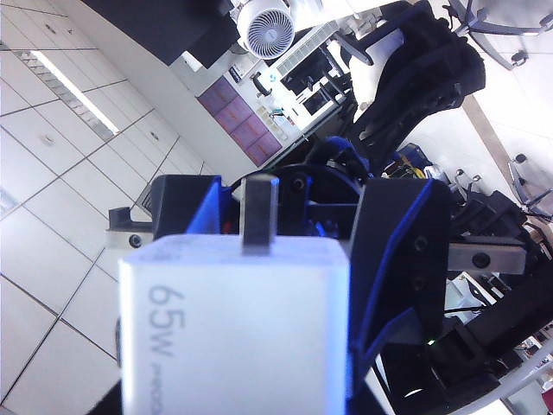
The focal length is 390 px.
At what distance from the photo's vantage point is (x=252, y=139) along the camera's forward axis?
5.433 metres

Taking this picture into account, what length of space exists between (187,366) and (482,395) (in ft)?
1.473

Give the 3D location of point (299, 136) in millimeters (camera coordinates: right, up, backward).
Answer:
(236, 922, -5171)

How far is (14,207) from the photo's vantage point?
7.743 ft

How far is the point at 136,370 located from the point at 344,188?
0.472 ft

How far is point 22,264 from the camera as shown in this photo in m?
2.166

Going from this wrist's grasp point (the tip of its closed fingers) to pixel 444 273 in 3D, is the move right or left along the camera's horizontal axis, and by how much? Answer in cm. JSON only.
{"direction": "right", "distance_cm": 6.6}

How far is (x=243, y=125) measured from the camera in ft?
17.639

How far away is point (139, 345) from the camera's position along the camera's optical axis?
0.074m

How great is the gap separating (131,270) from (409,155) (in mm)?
4458

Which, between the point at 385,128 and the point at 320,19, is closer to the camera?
the point at 320,19

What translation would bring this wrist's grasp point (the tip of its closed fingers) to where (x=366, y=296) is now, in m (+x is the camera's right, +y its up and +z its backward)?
(0.031, 0.014, -0.006)

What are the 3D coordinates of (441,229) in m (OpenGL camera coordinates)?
(0.054, -0.008, -0.134)

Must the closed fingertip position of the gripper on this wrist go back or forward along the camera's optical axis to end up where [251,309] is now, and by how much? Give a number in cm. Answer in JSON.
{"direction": "back", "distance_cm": 2.1}

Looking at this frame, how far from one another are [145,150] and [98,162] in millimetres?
1018

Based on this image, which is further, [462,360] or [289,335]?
[462,360]

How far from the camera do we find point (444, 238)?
0.441ft

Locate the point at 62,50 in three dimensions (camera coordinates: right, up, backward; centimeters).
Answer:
(-233.0, 165.6, -419.8)

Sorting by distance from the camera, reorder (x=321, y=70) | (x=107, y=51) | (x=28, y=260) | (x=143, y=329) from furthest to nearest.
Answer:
(x=107, y=51)
(x=321, y=70)
(x=28, y=260)
(x=143, y=329)

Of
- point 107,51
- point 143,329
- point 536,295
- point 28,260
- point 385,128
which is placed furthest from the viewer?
point 107,51

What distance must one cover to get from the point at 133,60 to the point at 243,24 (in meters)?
4.328

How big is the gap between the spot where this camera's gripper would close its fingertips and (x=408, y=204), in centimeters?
6.7

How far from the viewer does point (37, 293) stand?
2145 millimetres

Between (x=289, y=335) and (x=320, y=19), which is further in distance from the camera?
(x=320, y=19)

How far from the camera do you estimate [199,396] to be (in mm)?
76

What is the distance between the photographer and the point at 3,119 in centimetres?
274.1

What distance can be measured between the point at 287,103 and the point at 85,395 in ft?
12.823
